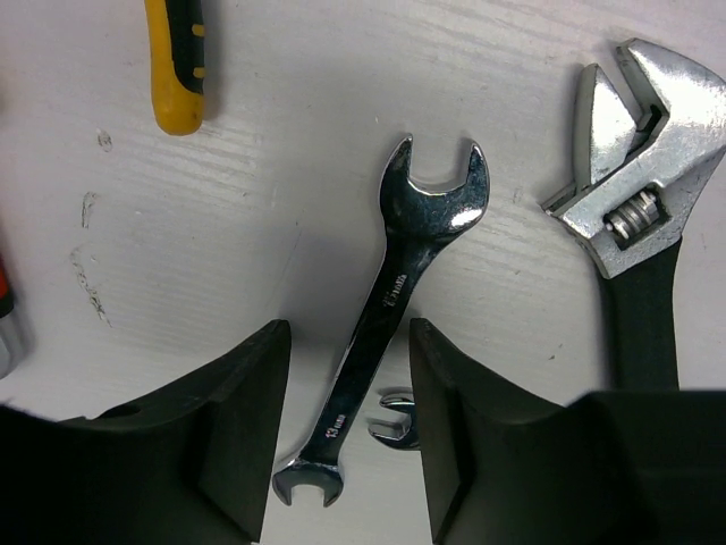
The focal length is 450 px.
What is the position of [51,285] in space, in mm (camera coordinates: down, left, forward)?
(2, 99, 138)

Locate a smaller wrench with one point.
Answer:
(411, 429)

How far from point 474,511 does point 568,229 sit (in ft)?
0.292

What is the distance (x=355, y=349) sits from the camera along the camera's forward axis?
0.149m

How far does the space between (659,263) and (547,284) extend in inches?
1.28

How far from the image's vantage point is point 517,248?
0.447ft

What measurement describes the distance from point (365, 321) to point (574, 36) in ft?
0.321

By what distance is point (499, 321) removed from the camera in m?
0.148

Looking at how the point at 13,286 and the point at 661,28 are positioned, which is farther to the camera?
the point at 13,286

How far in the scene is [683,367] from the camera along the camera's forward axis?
15.9 centimetres

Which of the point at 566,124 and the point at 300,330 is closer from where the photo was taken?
the point at 566,124

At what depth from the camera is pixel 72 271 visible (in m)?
0.136

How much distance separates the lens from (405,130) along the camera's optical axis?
12.0 centimetres

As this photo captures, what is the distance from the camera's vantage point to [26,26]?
107 mm

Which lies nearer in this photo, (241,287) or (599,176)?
(599,176)

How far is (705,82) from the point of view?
108 mm

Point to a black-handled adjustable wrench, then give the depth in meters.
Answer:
(641, 227), 0.126 meters

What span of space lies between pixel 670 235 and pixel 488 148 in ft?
0.197

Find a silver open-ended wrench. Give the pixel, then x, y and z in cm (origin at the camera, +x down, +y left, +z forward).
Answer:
(397, 308), at (1.0, -1.0, 14.2)

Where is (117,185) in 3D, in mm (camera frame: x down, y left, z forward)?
(-26, 71, 125)
